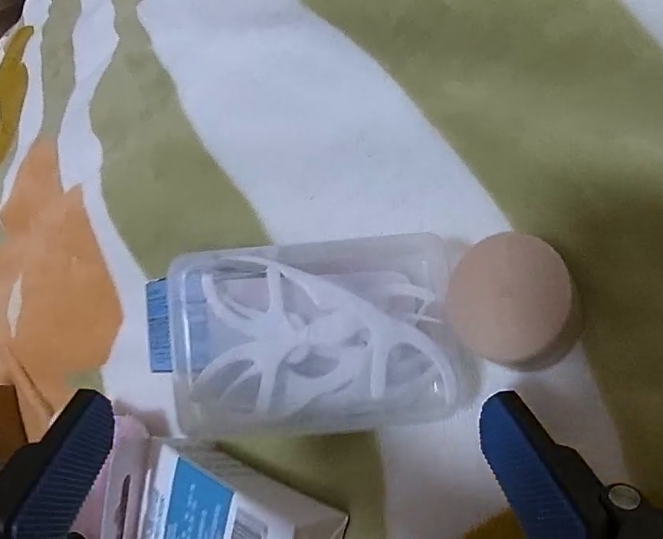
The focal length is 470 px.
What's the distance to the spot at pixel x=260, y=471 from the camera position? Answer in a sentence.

The spot at pixel x=260, y=471 is at a depth of 6.3 inches.

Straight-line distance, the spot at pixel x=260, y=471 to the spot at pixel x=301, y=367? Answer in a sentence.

From the spot at pixel x=260, y=471 to the spot at pixel x=301, y=367 it is 2.2 inches.

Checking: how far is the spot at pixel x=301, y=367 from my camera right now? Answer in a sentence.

From the viewpoint of this photo, the spot at pixel x=301, y=367 is 5.3 inches away.

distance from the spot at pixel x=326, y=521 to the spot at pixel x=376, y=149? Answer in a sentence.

The real-world distance between the spot at pixel x=326, y=521 and the spot at pixel x=376, y=149 is approximately 4.6 inches.

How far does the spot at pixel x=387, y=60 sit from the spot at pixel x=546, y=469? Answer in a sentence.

The actual distance between the spot at pixel x=546, y=469 and the spot at pixel x=387, y=60 is close to 4.8 inches.

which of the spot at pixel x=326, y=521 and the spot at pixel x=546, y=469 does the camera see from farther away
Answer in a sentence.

Of the spot at pixel x=326, y=521 and the spot at pixel x=546, y=469, the one sitting further away is the spot at pixel x=326, y=521.

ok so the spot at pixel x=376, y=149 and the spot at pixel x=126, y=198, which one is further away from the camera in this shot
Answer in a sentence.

Between the spot at pixel x=126, y=198 and the spot at pixel x=376, y=149, the one that lies farther from the camera is the spot at pixel x=126, y=198.

